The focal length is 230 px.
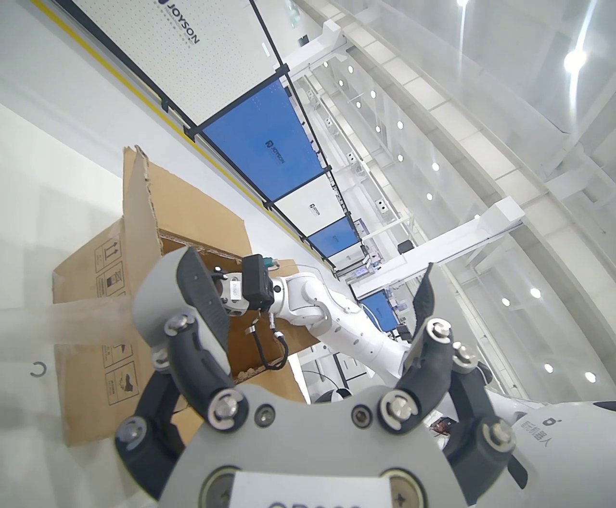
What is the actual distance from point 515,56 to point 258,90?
412.8cm

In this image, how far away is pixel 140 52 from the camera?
1.635 m

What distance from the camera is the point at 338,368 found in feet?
9.653

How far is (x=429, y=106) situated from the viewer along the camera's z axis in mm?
4769

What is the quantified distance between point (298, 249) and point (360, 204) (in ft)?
10.696

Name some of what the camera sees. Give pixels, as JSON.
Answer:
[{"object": "box", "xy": [110, 308]}]

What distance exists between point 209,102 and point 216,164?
62.7cm

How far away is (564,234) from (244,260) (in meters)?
5.368

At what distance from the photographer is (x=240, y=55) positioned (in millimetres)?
1885

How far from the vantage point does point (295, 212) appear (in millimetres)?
3991

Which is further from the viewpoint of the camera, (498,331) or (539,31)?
(498,331)

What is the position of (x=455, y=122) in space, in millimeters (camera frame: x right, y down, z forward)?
(2857, -2686, 4530)

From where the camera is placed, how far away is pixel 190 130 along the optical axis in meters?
2.260

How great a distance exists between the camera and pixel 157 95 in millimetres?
2001

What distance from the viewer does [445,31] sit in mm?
3963

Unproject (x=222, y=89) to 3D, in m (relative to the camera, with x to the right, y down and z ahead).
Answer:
(-0.854, -1.531, 2.063)

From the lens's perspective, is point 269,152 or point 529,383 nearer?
point 269,152

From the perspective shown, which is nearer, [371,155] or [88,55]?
[88,55]
